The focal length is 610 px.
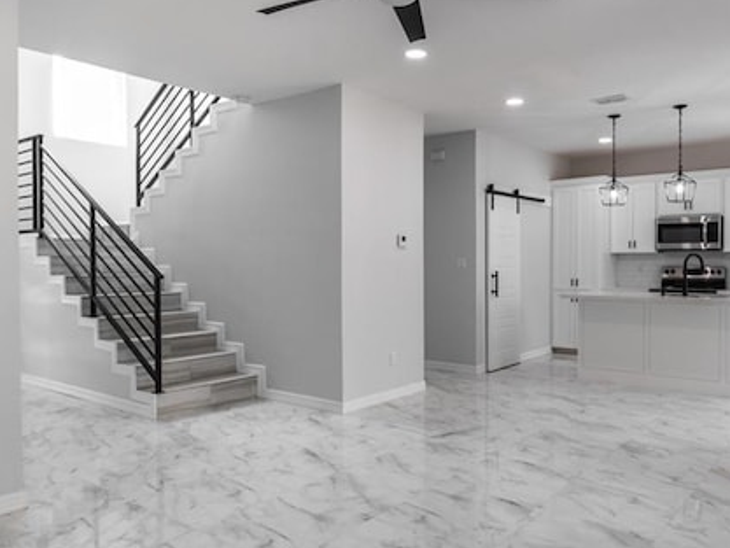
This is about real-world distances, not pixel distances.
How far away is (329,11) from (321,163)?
5.71 feet

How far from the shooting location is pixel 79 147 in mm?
8420

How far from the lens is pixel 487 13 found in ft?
12.0

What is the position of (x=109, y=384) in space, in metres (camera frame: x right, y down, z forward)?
(-2.25, 0.98, 5.56)

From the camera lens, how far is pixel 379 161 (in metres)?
5.57

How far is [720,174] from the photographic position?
738 cm

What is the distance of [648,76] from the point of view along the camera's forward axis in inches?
192

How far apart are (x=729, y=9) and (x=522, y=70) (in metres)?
1.55

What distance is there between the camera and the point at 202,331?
20.2 feet

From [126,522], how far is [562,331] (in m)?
6.58

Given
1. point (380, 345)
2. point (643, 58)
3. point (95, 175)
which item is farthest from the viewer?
point (95, 175)

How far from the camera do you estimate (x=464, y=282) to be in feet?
22.8

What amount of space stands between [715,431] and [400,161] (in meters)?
3.51

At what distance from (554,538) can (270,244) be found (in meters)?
3.73

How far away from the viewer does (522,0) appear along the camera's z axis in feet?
11.4

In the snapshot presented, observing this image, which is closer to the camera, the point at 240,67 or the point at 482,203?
the point at 240,67

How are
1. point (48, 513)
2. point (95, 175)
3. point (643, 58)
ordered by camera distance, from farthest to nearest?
point (95, 175)
point (643, 58)
point (48, 513)

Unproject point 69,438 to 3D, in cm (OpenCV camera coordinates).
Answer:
(-215, 120, 459)

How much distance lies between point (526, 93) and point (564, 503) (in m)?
3.67

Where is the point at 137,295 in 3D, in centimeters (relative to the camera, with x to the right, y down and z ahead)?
(-238, 22, 658)

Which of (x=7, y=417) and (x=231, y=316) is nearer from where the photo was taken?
(x=7, y=417)

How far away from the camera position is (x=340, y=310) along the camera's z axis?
5.19 meters

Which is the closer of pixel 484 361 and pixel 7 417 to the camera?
pixel 7 417
